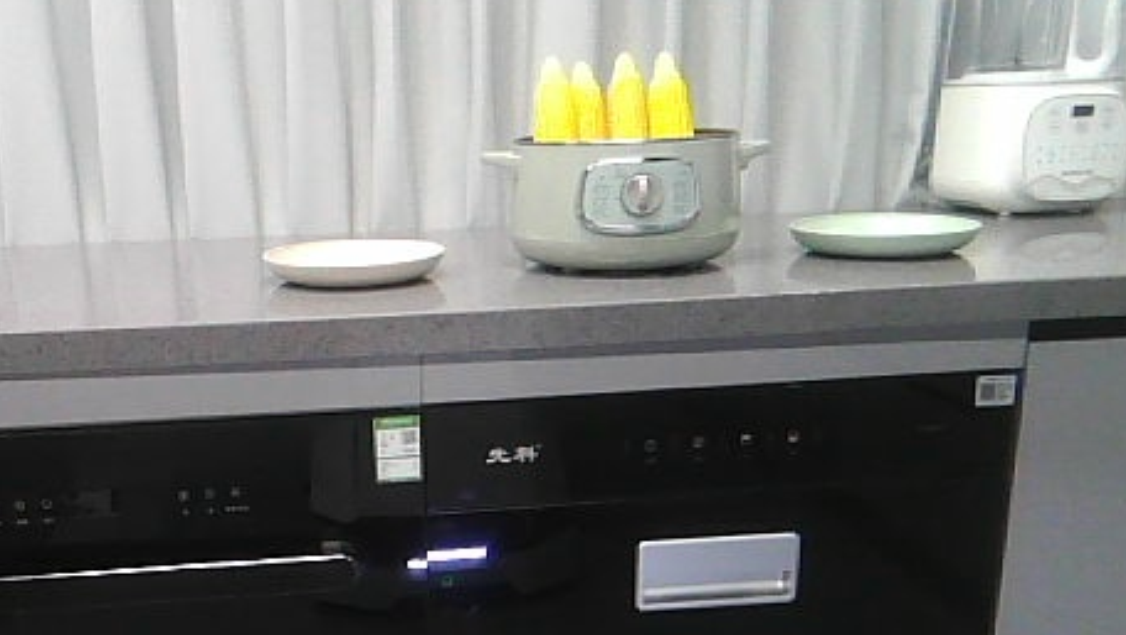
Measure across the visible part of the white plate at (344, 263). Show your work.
Actual size ≈ 17.6 cm
Edges: (265, 263), (435, 263)
Size in the image = 435 - 265 = 170 px
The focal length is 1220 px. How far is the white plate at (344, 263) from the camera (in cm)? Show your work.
Distance = focal length · actual size / size in the image = 1220 · 17.6 / 170 = 126.3 cm
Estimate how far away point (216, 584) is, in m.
1.173
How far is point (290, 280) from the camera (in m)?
1.248
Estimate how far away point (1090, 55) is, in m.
1.567
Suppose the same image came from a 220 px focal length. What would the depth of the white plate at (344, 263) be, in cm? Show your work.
Distance = focal length · actual size / size in the image = 220 · 17.6 / 170 = 22.8 cm
